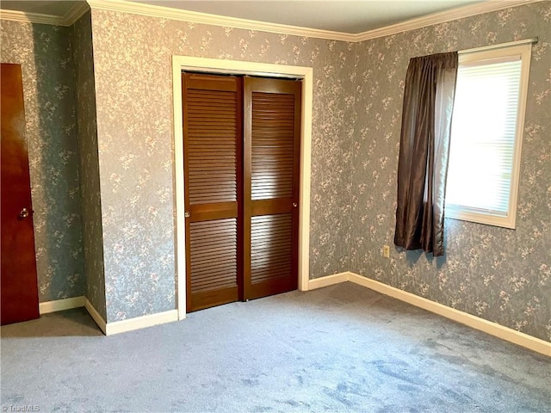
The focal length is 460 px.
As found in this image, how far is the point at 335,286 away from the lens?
15.0 feet

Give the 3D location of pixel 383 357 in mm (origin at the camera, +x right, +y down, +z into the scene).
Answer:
(738, 1032, 3146)

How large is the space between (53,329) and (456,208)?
3.29 metres

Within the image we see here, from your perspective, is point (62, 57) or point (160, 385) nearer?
point (160, 385)

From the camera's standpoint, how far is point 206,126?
376 centimetres

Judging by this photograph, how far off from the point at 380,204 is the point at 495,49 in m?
1.63

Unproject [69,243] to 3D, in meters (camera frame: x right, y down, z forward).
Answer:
(-1.77, 0.31, 3.96)

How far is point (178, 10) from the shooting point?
339 centimetres

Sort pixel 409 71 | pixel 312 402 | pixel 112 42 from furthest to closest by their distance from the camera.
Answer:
pixel 409 71 → pixel 112 42 → pixel 312 402

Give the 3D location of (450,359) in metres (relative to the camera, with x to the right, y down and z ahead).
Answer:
(1.19, 1.03, 3.12)

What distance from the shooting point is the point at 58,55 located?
3.71 meters

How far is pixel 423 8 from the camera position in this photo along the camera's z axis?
3393mm

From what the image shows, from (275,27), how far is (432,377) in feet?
9.61

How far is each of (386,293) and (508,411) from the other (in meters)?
1.84

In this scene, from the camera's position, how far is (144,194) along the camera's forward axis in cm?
349

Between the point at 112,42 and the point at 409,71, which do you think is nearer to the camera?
the point at 112,42

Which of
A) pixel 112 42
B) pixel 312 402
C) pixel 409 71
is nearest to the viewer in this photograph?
pixel 312 402

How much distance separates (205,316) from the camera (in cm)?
383

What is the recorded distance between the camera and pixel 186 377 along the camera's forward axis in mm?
2871

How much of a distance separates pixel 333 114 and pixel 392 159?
71 cm

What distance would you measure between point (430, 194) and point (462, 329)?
1083 millimetres

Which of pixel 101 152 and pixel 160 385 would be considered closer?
pixel 160 385

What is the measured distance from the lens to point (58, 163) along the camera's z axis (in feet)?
12.5
